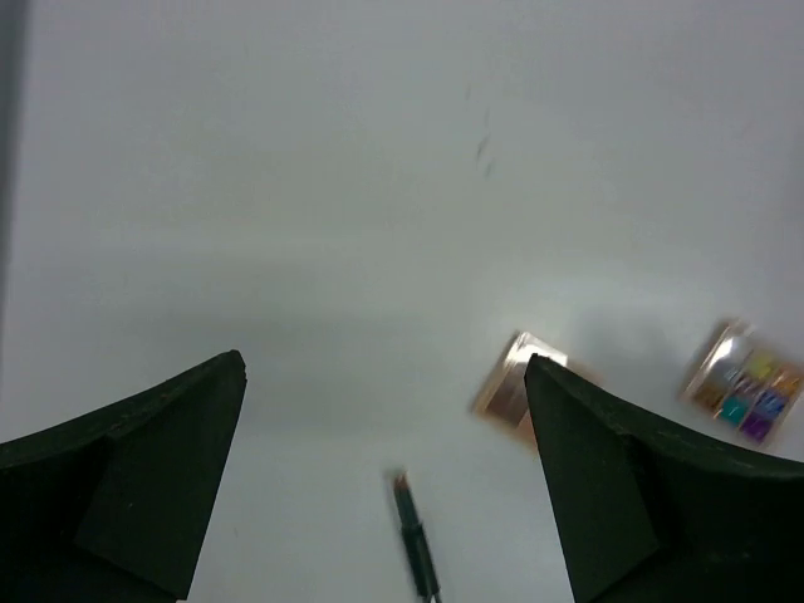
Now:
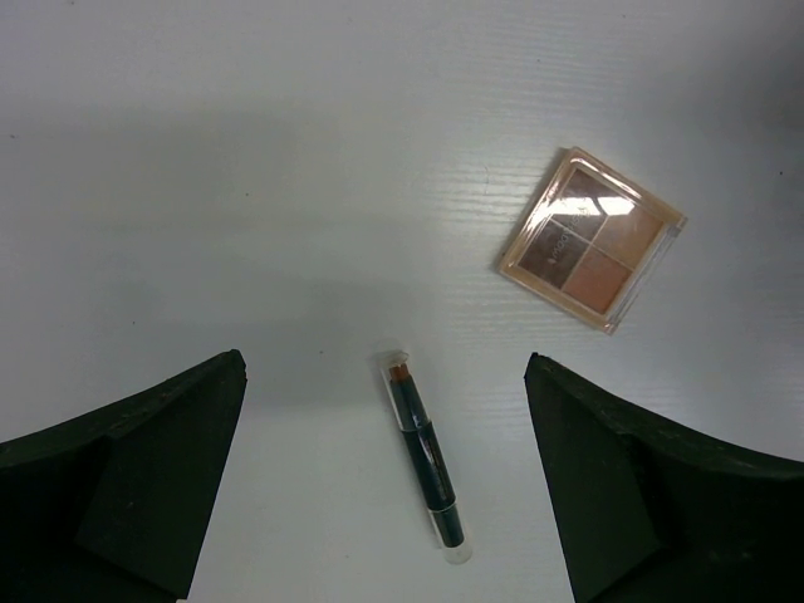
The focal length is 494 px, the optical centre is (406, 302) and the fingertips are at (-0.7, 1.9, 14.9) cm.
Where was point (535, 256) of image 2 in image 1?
[501, 396]
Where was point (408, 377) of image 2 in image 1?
[407, 488]
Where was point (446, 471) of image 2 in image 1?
[432, 566]
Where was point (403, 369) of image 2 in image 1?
[403, 481]
